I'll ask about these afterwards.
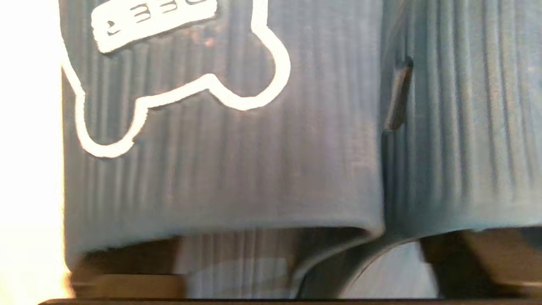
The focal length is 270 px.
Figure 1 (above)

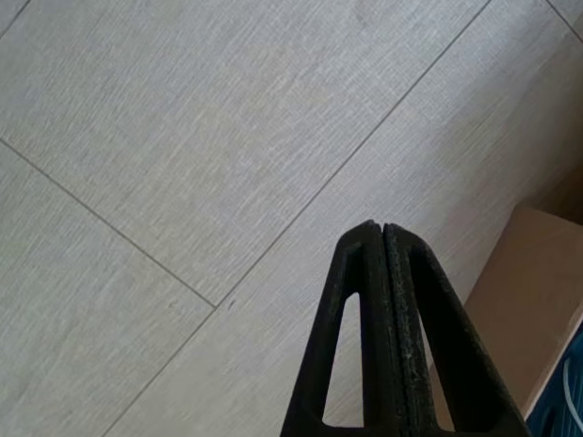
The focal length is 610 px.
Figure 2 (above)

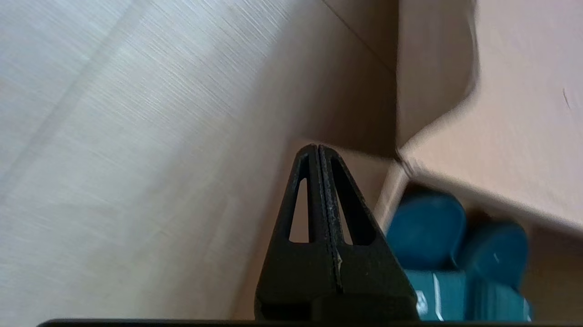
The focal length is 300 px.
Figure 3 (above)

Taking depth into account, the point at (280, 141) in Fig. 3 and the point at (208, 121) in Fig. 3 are 5 cm apart.
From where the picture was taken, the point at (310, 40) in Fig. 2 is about 38 cm away.
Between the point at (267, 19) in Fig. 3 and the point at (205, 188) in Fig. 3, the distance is 12 cm.
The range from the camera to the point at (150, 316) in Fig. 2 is 42 cm.
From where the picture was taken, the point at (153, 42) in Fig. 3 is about 17 cm away.
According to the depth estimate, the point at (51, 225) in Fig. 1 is 13 cm from the camera.
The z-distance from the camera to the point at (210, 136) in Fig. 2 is 39 cm.
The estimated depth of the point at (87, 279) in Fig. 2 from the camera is 41 cm.
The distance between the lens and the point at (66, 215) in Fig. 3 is 18 cm.
